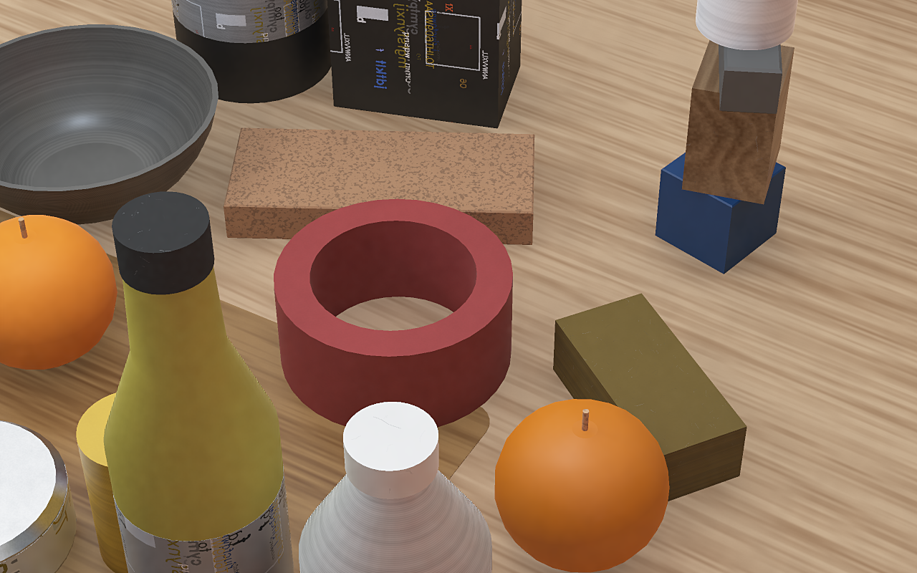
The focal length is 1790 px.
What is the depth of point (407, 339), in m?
0.782
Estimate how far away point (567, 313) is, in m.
0.866
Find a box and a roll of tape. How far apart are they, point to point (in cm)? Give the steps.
Box: at (375, 169), depth ≈ 91.6 cm
Roll of tape: at (394, 266), depth ≈ 86.2 cm
Gap in the image plane ≈ 5.2 cm
Depth gap = 91.6 − 86.2 = 5.4 cm
Distance = √(gap in the image plane² + depth gap²) = √(5.2² + 5.4²) = 7.5 cm
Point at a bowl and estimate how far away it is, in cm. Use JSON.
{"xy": [98, 119], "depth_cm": 97.0}
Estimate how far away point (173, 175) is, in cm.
88.7
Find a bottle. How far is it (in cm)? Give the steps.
Pixel: (189, 410)
Edge pixels: (116, 394), (256, 379)
Span in pixels = √((256 − 116)² + (394 − 379)²) = 141 px
True span ≈ 4.6 cm
Distance = focal length × true span ÷ span in pixels = 1790 × 4.6 ÷ 141 = 58.4 cm
